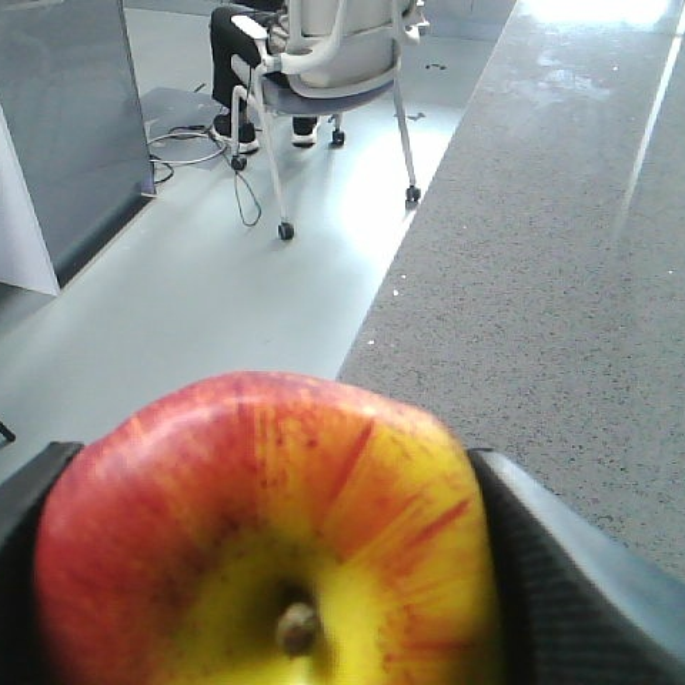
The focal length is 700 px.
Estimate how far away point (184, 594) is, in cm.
8.9
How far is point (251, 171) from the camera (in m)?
2.743
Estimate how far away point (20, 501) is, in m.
0.098
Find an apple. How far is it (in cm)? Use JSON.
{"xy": [273, 528], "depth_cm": 9.1}
